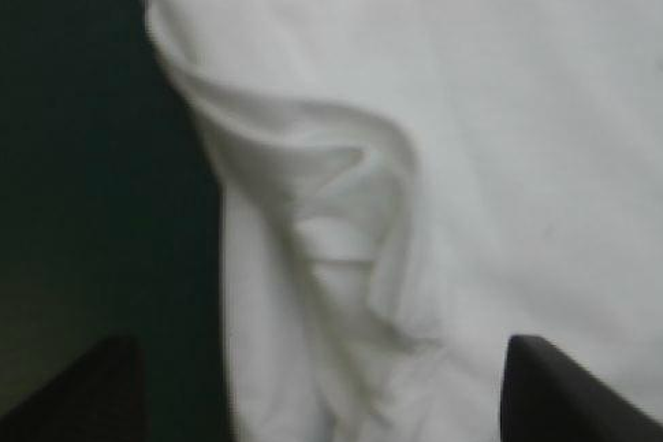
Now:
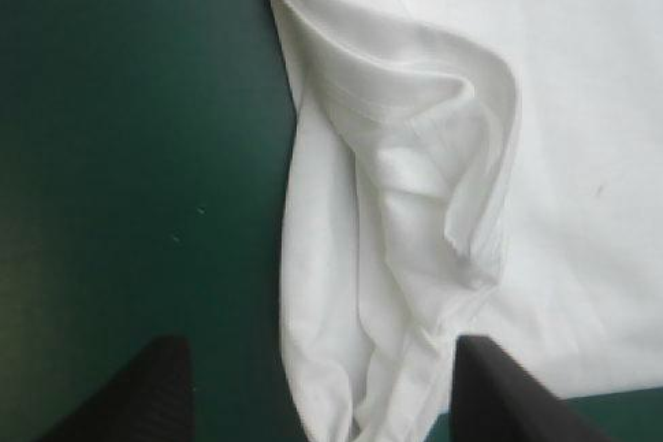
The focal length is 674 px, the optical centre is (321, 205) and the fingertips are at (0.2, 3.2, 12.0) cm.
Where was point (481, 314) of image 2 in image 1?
[441, 373]
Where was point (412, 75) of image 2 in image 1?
[310, 148]
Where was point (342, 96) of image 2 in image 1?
[254, 173]
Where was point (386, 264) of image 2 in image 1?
[332, 333]
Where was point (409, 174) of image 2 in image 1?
[332, 242]
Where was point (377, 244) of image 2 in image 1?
[320, 313]
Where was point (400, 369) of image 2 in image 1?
out of view
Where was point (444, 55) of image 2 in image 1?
[338, 124]
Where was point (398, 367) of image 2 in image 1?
[355, 440]
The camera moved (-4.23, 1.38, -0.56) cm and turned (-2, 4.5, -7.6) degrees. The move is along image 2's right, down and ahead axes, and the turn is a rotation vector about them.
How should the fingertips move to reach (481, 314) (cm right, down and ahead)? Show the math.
Match in image 1: (441, 373)
Lens distortion: small
Without the rotation = (441, 373) rotated by (2, -4.5, 7.6) degrees = (365, 357)
Shift in x = 365 − 481 = -116 px
Pixels from centre = 365 − 321 = 44 px
Depth = (focal length × move right − pixels from centre × move ahead) ÷ shift = (674 × (-4.23) − 44 × (-0.56)) ÷ (-116) = (-2851.02 − (-24.64)) ÷ (-116) = -2826.38 ÷ (-116) = 24.4 cm
Right of the camera = (x − centre x) × depth ÷ focal length = (481 − 321) × 24.4 ÷ 674 = 5.8 cm
Down from the camera = (y − centre y) × depth ÷ focal length = (314 − 205) × 24.4 ÷ 674 = 3.9 cm
From the fingertips = (right, down, depth) − fingertips = (5.8, 3.9, 24.4) − (0.2, 3.2, 12.0) = (5.6, 0.7, 12.4) cm
Between the fingers? no
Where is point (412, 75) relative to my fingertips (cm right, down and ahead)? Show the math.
Match in image 1: (310, 148)
Lens distortion: small
Without the rotation = (310, 148) rotated by (2, -4.5, 7.6) degrees = (266, 120)
Shift in x = 266 − 412 = -146 px
Pixels from centre = 266 − 321 = -55 px
Depth = (focal length × move right − pixels from centre × move ahead) ÷ shift = (674 × (-4.23) − (-55) × (-0.56)) ÷ (-146) = (-2851.02 − 30.8) ÷ (-146) = -2881.82 ÷ (-146) = 19.7 cm
Right of the camera = (x − centre x) × depth ÷ focal length = (412 − 321) × 19.7 ÷ 674 = 2.7 cm
Down from the camera = (y − centre y) × depth ÷ focal length = (75 − 205) × 19.7 ÷ 674 = -3.8 cm
From the fingertips = (right, down, depth) − fingertips = (2.7, -3.8, 19.7) − (0.2, 3.2, 12.0) = (2.5, -7.0, 7.7) cm
Between the fingers? no
